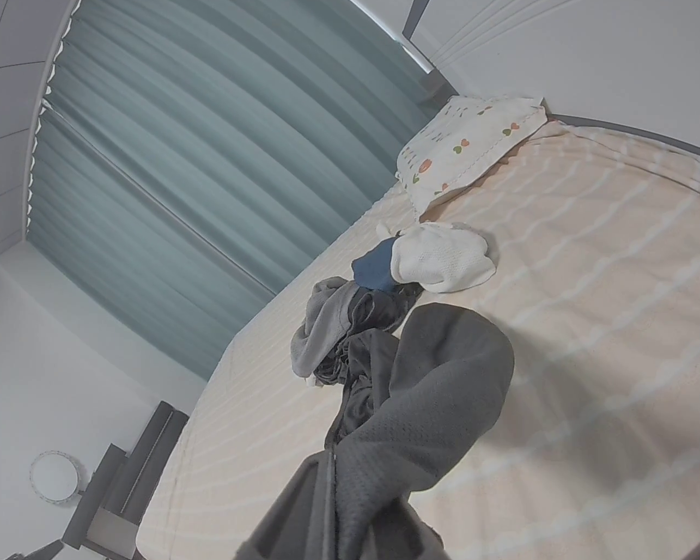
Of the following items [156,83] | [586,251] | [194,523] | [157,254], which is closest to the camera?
[586,251]

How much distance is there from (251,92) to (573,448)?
1853 millimetres

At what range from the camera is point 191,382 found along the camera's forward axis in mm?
2705

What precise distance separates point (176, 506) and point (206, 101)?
2.001 m

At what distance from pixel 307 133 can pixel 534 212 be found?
139.1cm

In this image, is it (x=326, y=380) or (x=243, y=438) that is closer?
(x=326, y=380)

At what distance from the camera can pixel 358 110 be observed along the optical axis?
1.430m

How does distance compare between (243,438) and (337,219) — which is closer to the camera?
(243,438)

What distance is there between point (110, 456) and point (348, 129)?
10.389 ft

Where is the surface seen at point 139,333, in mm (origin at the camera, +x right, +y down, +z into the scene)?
(-2256, 538, 2528)

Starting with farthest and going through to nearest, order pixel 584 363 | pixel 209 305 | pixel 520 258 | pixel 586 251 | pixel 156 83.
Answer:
pixel 209 305 → pixel 156 83 → pixel 520 258 → pixel 586 251 → pixel 584 363

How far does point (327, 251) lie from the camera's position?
1.443 m

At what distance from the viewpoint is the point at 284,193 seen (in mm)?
1703

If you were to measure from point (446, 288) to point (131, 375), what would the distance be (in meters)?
3.090

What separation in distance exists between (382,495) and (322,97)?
5.602ft

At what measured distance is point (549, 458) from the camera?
0.196 meters

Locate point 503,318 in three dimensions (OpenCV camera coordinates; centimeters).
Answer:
(20.9, 5.0, 35.8)

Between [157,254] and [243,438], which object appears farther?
[157,254]

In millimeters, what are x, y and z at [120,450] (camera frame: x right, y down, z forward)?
(-2062, 1491, 1778)

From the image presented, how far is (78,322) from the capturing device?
208.9 cm

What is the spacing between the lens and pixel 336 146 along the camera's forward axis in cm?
154.1

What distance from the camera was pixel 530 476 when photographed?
198mm

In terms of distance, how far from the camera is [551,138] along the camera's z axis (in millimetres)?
512
